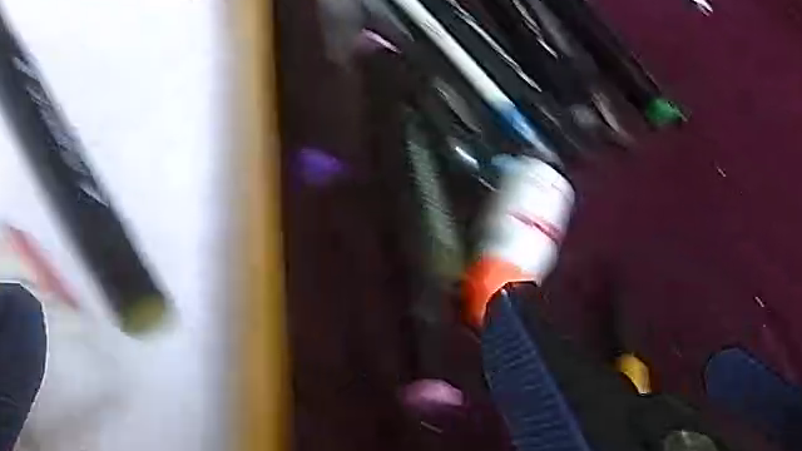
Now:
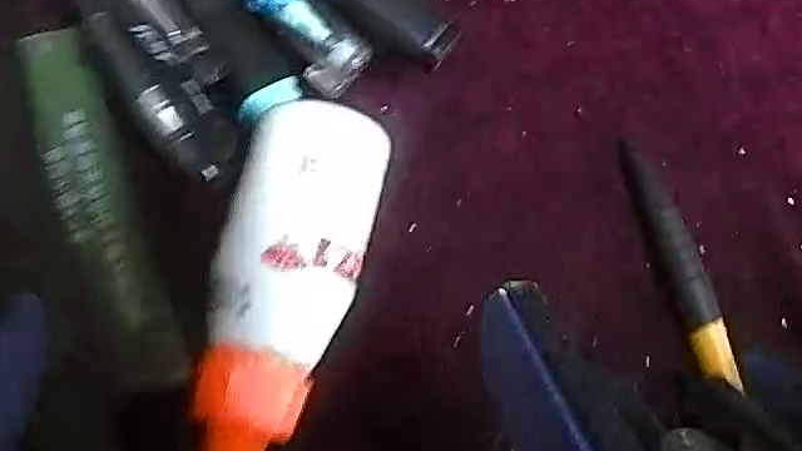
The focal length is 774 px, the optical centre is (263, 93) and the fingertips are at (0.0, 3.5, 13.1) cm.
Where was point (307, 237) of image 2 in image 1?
[537, 216]
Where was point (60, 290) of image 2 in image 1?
[412, 219]
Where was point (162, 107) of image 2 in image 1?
[460, 149]
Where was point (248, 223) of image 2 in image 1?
[509, 205]
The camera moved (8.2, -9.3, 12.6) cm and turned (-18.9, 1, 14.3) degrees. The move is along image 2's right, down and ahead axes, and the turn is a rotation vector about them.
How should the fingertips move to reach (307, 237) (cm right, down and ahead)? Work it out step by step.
Same point in image 1: (537, 216)
Lens distortion: significant, but it mostly cancels in the depth
Corrected for the turn = (537, 216) rotated by (18.9, -1, -14.3) degrees = (516, -110)
Parallax in y = -110 - 237 = -347 px
Pixels from centre = -110 - 93 = -203 px
Depth = (focal length * move down - pixels from centre * move ahead) / parallax = (774 * (-9.3) - (-203) * 12.6) / (-347) = (-7198.2 - (-2557.8)) / (-347) = -4640.4 / (-347) = 13.4 cm
Right of the camera = (x - centre x) * depth / focal length = (307 - 263) * 13.4 / 774 = 0.8 cm
Down from the camera = (y - centre y) * depth / focal length = (237 - 93) * 13.4 / 774 = 2.5 cm
From the fingertips = (right, down, depth) - fingertips = (0.8, 2.5, 13.4) - (0.0, 3.5, 13.1) = (0.8, -1.0, 0.3) cm
If I closed now, would that point be between the fingertips? maybe
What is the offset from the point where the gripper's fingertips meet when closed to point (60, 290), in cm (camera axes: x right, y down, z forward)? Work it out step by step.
Same point in image 1: (412, 219)
Lens distortion: small
Corrected for the turn = (412, 219) rotated by (18.9, -1, -14.3) degrees = (394, -76)
Parallax in y = -76 - 290 = -366 px
Pixels from centre = -76 - 93 = -169 px
Depth = (focal length * move down - pixels from centre * move ahead) / parallax = (774 * (-9.3) - (-169) * 12.6) / (-366) = (-7198.2 - (-2129.4)) / (-366) = -5068.8 / (-366) = 13.8 cm
Right of the camera ~ -3.8 cm
Down from the camera ~ 3.7 cm
From the fingertips = (right, down, depth) - fingertips = (-3.8, 3.7, 13.8) - (0.0, 3.5, 13.1) = (-3.8, 0.2, 0.7) cm
If I closed now, would that point be between the fingertips? maybe
